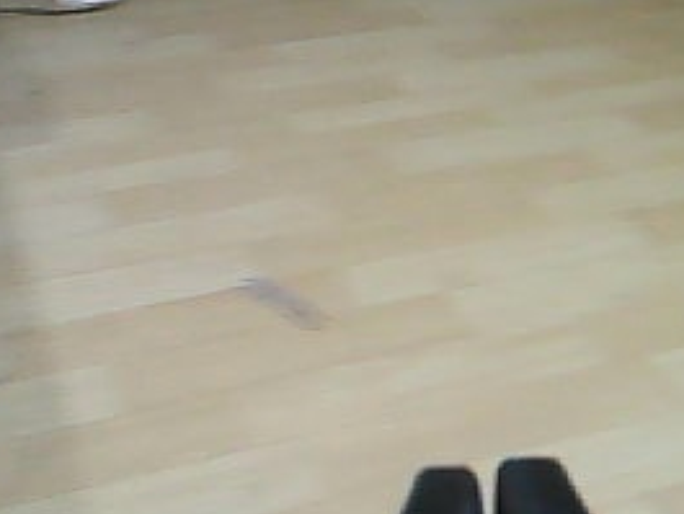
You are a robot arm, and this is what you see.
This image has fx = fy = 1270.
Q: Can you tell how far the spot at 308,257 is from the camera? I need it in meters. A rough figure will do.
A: 1.96 meters
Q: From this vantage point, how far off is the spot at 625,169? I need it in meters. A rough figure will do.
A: 2.18 meters
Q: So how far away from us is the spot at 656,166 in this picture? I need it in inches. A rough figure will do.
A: 86 inches
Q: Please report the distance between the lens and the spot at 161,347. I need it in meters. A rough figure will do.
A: 1.77 meters
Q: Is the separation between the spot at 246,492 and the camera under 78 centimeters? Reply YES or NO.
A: NO
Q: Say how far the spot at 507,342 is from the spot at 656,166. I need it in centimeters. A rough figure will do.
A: 61 centimeters
